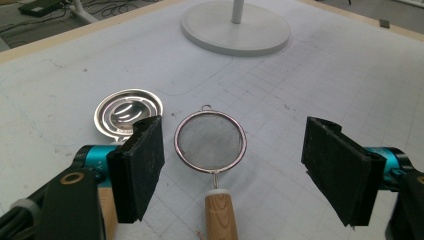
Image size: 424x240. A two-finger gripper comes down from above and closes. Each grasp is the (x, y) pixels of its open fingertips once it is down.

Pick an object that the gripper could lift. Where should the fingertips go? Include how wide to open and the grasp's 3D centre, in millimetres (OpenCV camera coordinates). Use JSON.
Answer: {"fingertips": [[165, 144], [253, 153]], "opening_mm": 90, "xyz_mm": [-2, 31, 222]}

